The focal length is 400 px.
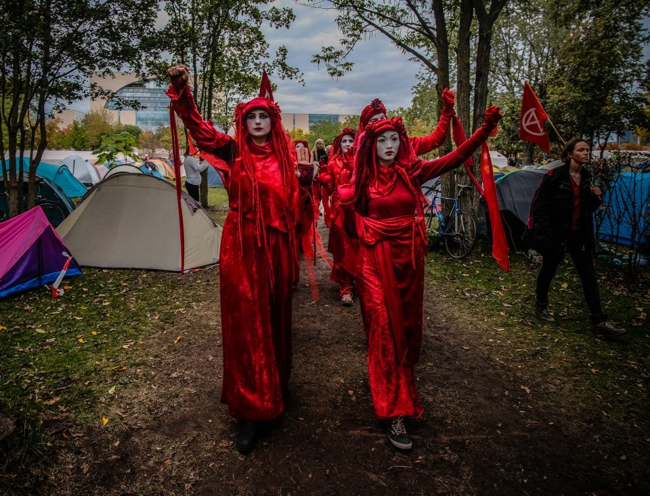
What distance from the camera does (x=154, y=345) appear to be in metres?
4.19

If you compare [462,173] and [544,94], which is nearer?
[462,173]

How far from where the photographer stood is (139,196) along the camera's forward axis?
6777mm

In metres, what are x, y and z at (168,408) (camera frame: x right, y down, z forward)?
(-1.20, 1.24, 3.06)

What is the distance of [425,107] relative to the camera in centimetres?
2495

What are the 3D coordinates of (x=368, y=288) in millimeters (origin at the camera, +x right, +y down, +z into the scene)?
(306, 282, 2785)

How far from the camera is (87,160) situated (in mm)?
20938

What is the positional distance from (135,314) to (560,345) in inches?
195

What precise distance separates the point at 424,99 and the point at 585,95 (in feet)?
20.8

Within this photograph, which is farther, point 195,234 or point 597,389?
point 195,234

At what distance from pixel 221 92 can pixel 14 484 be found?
577 inches

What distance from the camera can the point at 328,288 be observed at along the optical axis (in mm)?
6066

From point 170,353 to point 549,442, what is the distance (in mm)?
3366

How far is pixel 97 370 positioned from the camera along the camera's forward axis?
11.9 feet

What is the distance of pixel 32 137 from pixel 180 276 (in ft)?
14.3

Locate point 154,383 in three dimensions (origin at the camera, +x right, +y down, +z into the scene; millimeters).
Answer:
(-1482, 1171, 3443)

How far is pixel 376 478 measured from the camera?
7.72 ft

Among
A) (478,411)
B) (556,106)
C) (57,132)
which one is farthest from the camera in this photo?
(57,132)

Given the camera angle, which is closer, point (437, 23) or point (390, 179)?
point (390, 179)

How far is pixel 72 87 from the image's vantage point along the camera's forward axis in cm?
722

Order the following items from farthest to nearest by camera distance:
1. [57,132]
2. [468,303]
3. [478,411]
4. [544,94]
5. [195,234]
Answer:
1. [57,132]
2. [544,94]
3. [195,234]
4. [468,303]
5. [478,411]

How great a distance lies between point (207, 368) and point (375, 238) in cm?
208

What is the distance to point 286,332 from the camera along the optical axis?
287 centimetres
